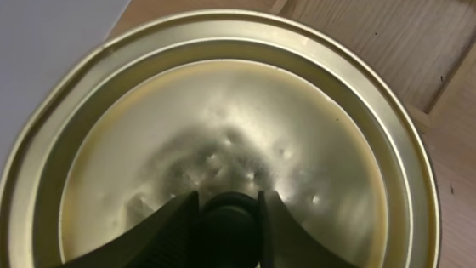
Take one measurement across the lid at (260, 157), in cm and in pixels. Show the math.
Real size ≈ 16.1 cm
Edge pixels: (18, 139), (431, 170)
Size in pixels = √((431 - 18)² + (170 - 139)²) = 414 px
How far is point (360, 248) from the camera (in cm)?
13.6
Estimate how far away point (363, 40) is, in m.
0.279
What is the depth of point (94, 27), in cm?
32.4
